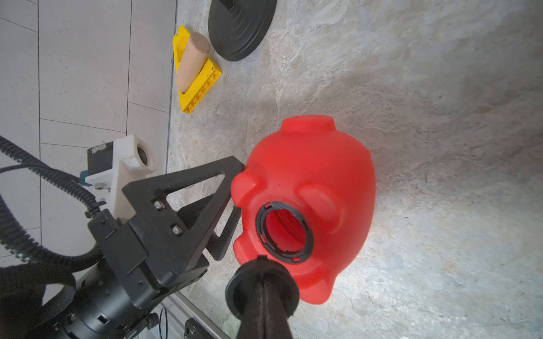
Of the round black cap at pixel column 282, row 290 and pixel column 411, row 37, which has the smaller depth? Answer: The round black cap at pixel column 282, row 290 is closest.
Given 50 centimetres, is the yellow triangular toy at pixel column 199, row 89 nearer the camera than that? Answer: Yes
What is the true 3D distance from the yellow triangular toy at pixel column 199, row 89 to the round black cap at pixel column 282, row 290 (cm)? Answer: Looks like 31.7 centimetres.
